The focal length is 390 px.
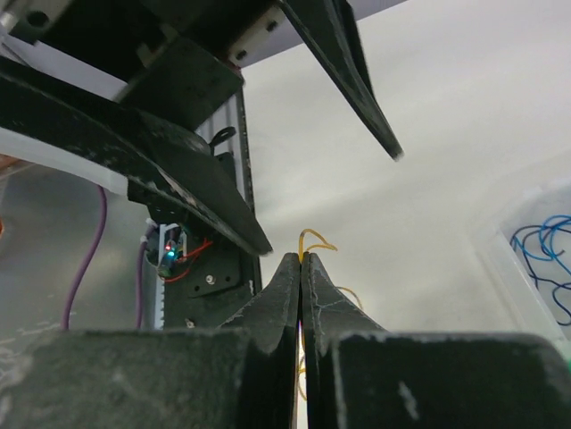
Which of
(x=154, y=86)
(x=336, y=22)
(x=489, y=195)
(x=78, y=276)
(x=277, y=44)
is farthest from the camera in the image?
(x=277, y=44)

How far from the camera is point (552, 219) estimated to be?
317 millimetres

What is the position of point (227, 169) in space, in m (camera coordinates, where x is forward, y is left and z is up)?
(0.526, 0.077, 0.061)

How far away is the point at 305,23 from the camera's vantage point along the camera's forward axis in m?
0.130

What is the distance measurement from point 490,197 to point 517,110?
0.115m

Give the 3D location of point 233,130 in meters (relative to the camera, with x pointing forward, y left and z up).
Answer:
(0.542, 0.072, 0.116)

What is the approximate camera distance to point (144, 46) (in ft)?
0.534

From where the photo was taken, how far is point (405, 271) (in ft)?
1.234

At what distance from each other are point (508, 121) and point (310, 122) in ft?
0.780

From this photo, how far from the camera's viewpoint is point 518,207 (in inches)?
11.73

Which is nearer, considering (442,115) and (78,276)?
(442,115)

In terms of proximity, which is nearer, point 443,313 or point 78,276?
point 443,313

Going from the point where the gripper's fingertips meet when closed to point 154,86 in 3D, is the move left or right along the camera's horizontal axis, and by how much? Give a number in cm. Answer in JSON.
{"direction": "left", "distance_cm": 6.2}

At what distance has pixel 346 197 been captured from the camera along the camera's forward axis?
44.3 cm

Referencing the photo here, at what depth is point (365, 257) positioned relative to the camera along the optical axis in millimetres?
399

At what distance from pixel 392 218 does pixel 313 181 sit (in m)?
0.110

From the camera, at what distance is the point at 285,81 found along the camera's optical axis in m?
0.579

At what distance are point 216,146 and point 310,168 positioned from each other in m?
0.153

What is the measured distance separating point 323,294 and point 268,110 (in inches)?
19.58

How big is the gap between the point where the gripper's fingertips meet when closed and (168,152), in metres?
0.073

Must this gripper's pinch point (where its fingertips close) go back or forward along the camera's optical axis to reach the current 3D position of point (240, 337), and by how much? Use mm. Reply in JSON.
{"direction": "back", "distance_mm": 114}

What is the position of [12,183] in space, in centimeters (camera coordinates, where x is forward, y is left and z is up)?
(72.0, 49.3, 5.6)

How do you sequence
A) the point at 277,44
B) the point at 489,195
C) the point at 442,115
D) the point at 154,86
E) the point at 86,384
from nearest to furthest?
the point at 86,384 < the point at 154,86 < the point at 489,195 < the point at 442,115 < the point at 277,44

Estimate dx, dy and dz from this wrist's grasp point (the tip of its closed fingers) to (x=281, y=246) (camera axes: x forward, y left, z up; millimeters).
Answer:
(296, 10, -19)

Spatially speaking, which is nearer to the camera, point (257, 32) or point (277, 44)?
point (257, 32)

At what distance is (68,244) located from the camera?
0.586 metres

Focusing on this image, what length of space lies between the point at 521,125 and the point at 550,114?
0.102 feet
